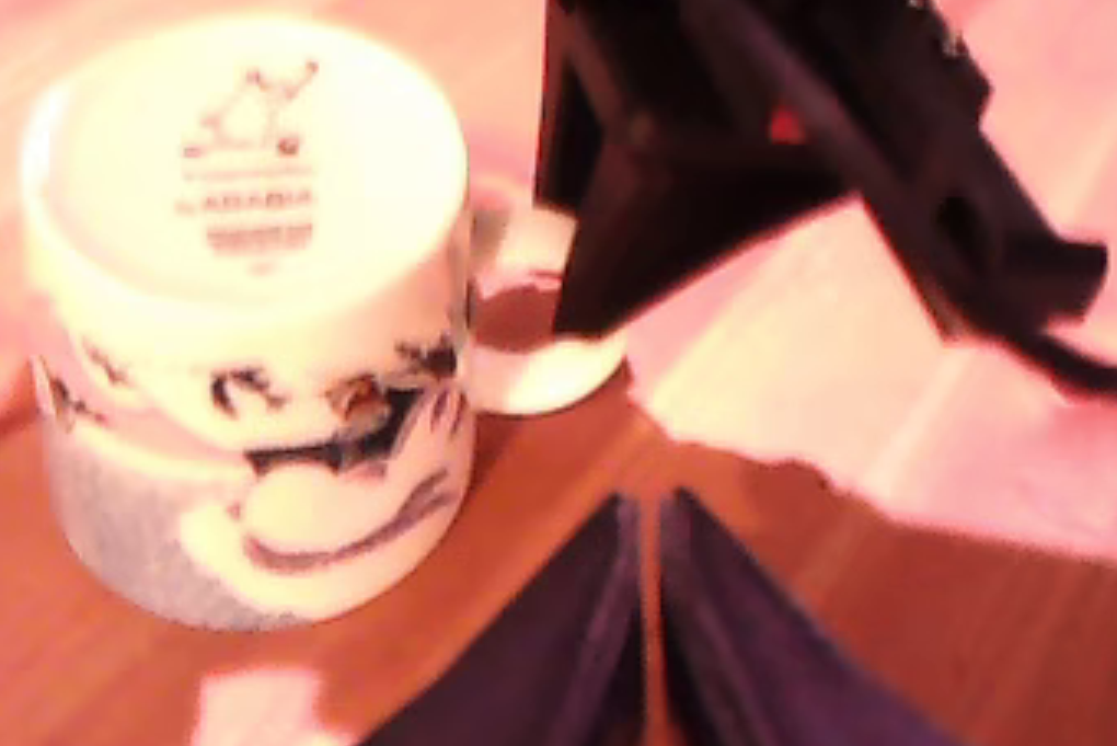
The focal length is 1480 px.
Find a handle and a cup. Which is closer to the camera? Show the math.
Handle: at (563, 379), depth: about 31.2 cm
Cup: at (264, 244), depth: about 23.0 cm
Compare the depths: 23.0 < 31.2
Closer: cup
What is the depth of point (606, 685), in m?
0.10
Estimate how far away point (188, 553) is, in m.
0.26
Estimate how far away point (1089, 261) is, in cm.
18.3
